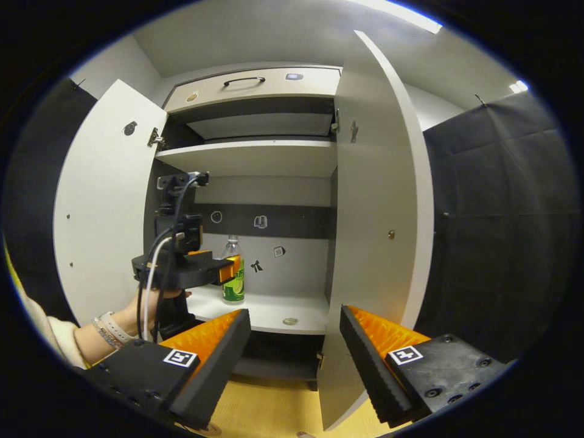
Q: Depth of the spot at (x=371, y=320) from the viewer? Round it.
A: Roughly 11 centimeters
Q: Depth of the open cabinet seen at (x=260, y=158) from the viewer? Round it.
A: Roughly 48 centimeters
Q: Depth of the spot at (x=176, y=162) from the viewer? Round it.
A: Roughly 49 centimeters
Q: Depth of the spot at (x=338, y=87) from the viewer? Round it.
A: Roughly 34 centimeters
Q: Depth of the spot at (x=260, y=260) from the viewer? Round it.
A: Roughly 62 centimeters
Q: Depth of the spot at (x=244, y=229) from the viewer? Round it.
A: Roughly 62 centimeters
